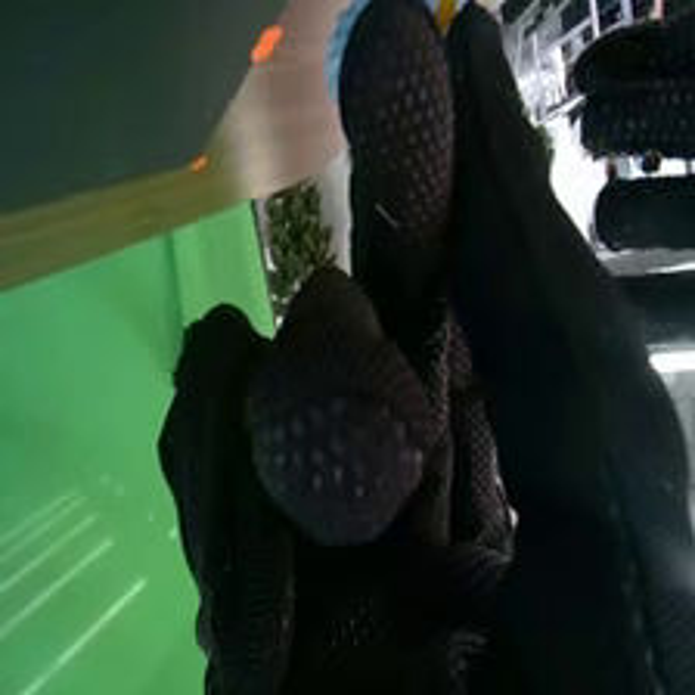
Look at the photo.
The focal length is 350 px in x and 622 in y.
**Question:** What's the distance between the surface at (141, 376) and the surface at (131, 268) (cm)? Just the number.
**Answer:** 18.7

**Question:** I'd like the distance from the camera to the surface at (29, 243). Answer in cm. Just the number.
**Answer:** 25.3

**Question:** Looking at this photo, what's the depth of the surface at (141, 376) (cm)? Just the number.
**Answer:** 105.0

**Question:** Can you tell how far the surface at (181, 48) is from the camera (cm)? Just the number.
**Answer:** 17.4

**Question:** Now determine: the surface at (131, 268) or the surface at (1, 249), which is farther from the camera?
**Answer:** surface at (131, 268)

**Question:** How far does the camera sit from the surface at (153, 293) (cm)? Just the number.
**Answer:** 109.5

